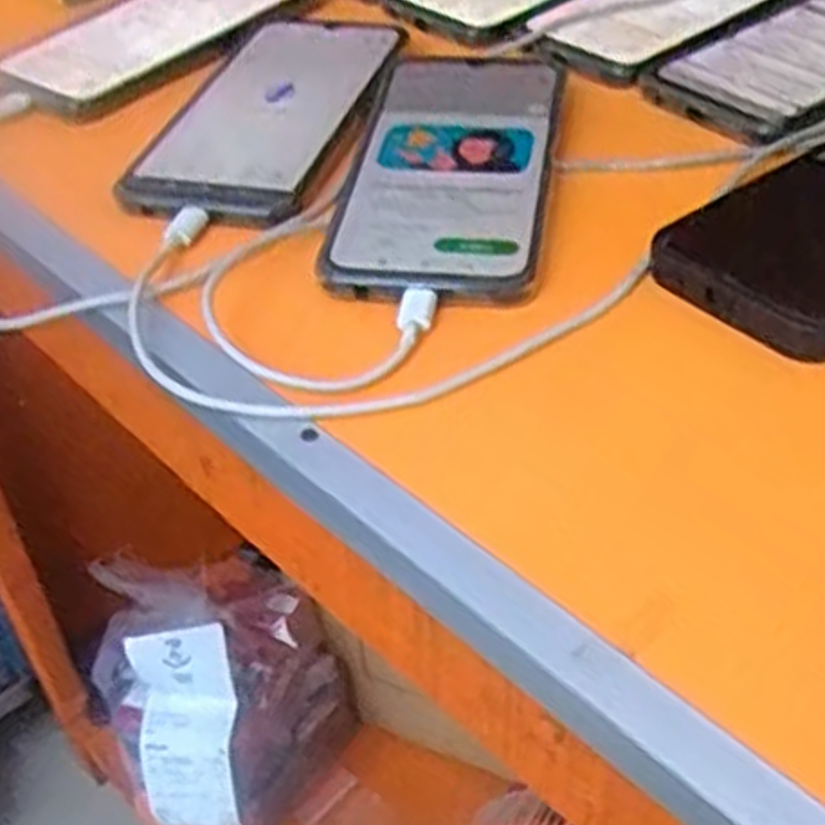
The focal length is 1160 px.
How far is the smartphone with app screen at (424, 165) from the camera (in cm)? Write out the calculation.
Edge pixels: (333, 211), (546, 210)
Real size ~ 8.5 cm
Size in the image = sqrt((546 - 333)**2 + (211 - 210)**2) = 213 px
Distance from the camera = focal length * real size / size in the image = 1160 * 8.5 / 213 = 46.3 cm
